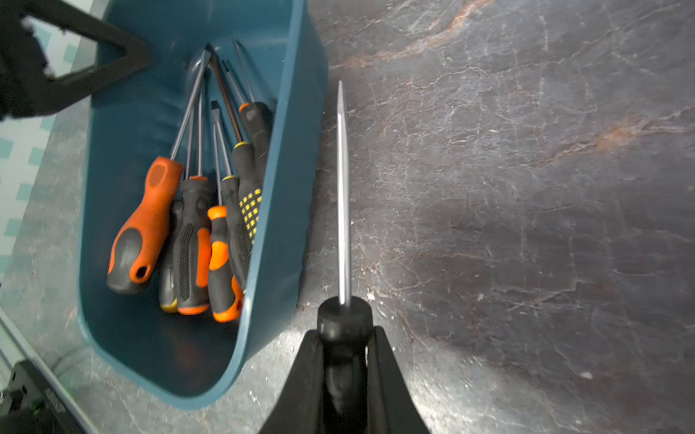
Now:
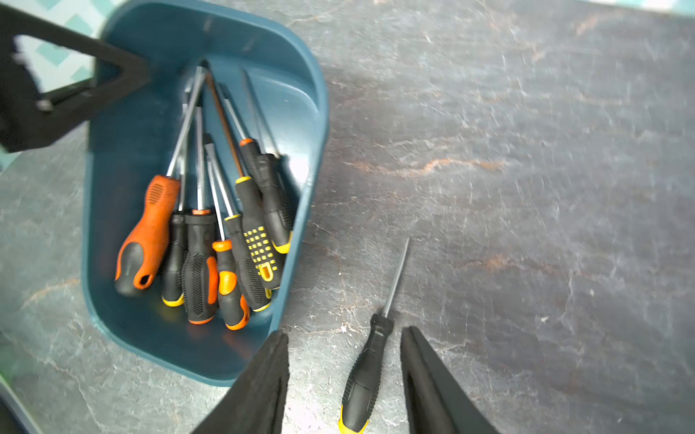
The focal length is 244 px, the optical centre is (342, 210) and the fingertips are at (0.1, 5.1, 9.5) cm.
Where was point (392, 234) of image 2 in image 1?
[418, 145]
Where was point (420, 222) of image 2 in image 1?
[459, 114]
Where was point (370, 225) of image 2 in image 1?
[382, 143]
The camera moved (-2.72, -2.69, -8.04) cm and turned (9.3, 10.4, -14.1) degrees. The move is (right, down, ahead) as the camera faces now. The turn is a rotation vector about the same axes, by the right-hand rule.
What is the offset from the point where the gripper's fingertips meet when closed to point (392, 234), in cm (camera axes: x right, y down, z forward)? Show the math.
Same point in image 1: (418, 145)
Lens distortion: small, but non-square pixels can throw off triangulation
Depth ~ 25.6 cm
Right of the camera ~ 5.3 cm
Down from the camera ~ 2.3 cm
Offset = (right, down, depth) - fingertips = (5.3, 2.3, 25.6) - (0.1, 5.1, 9.5) = (5.2, -2.8, 16.1) cm
Would closing now pinch that exact spot? no
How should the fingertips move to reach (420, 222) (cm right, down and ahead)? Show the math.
Same point in image 1: (459, 114)
Lens distortion: small, but non-square pixels can throw off triangulation
Depth ~ 25.7 cm
Right of the camera = (x - centre x) * depth / focal length = (420 - 342) * 25.7 / 244 = 8.2 cm
Down from the camera = (y - centre y) * depth / focal length = (222 - 210) * 25.7 / 244 = 1.3 cm
Offset = (right, down, depth) - fingertips = (8.2, 1.3, 25.7) - (0.1, 5.1, 9.5) = (8.1, -3.8, 16.2) cm
Would closing now pinch that exact spot? no
